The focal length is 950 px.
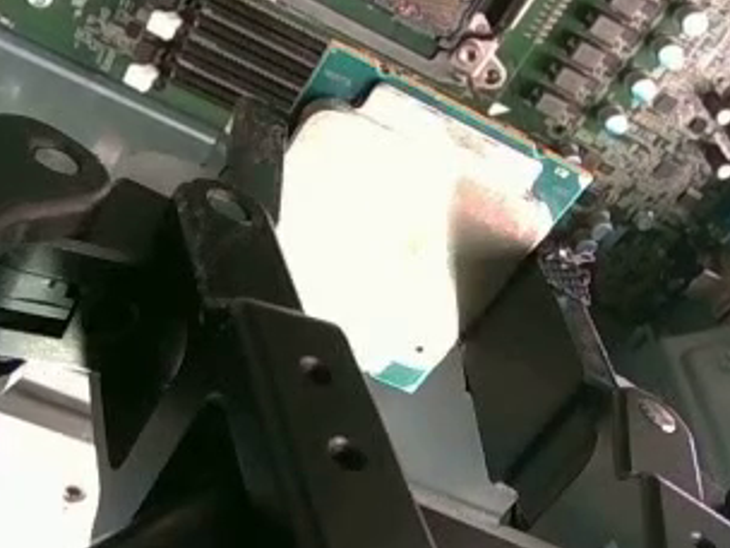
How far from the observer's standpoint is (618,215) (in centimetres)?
35.9

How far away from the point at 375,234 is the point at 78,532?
0.349m

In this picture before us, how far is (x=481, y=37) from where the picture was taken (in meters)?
0.314

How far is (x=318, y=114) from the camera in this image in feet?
0.471

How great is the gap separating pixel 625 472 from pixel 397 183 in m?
0.059

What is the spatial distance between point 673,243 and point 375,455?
308mm

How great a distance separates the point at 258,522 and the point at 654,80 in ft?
0.928

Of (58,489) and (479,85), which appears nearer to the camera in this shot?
(479,85)

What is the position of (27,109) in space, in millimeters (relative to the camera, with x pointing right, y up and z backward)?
(-105, 51, -292)

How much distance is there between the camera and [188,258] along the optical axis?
0.105 metres

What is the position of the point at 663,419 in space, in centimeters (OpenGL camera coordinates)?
(3.8, -1.8, -12.2)

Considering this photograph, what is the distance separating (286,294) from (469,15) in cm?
22.9

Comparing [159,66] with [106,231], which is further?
[159,66]

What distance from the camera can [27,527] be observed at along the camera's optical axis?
431mm

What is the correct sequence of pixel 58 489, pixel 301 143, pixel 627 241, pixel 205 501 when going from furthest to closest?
pixel 58 489, pixel 627 241, pixel 301 143, pixel 205 501

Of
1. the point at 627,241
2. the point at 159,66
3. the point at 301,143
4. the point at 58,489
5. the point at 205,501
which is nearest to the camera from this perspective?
the point at 205,501

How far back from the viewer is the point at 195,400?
0.095 meters

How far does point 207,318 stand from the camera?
97 millimetres

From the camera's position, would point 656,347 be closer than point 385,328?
No

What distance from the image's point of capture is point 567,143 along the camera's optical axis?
341 mm

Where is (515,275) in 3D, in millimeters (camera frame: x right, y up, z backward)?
(24, 0, -155)

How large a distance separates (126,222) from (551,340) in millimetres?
63

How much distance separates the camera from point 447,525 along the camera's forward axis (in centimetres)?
9.1
